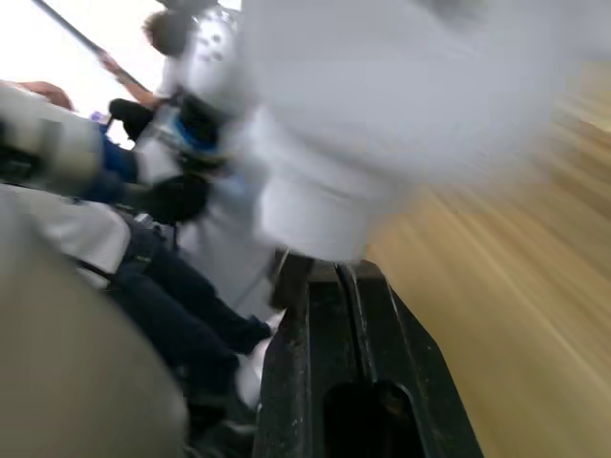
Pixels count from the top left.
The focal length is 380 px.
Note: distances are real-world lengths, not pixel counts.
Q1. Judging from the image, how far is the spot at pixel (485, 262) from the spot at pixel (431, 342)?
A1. ~28.0cm

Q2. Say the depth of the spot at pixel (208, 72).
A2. Approximately 26.6cm.

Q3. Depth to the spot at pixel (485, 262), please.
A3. Somewhere near 31.5cm.

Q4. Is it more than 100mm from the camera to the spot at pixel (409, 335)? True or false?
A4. false

